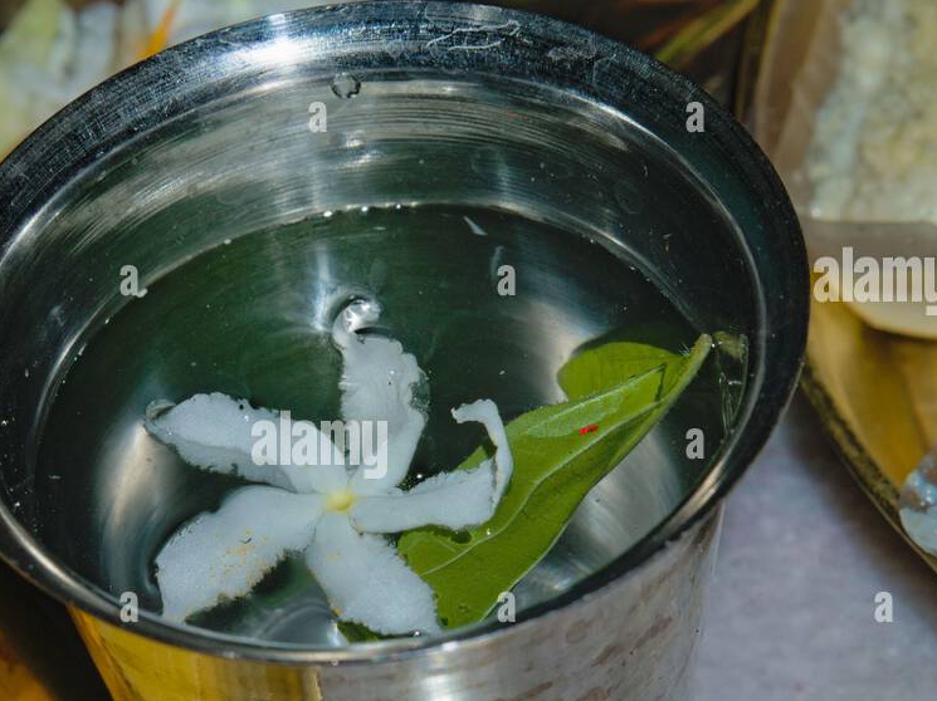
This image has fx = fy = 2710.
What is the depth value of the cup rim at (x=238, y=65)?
9.4 inches
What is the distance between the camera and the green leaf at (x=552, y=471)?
9.3 inches
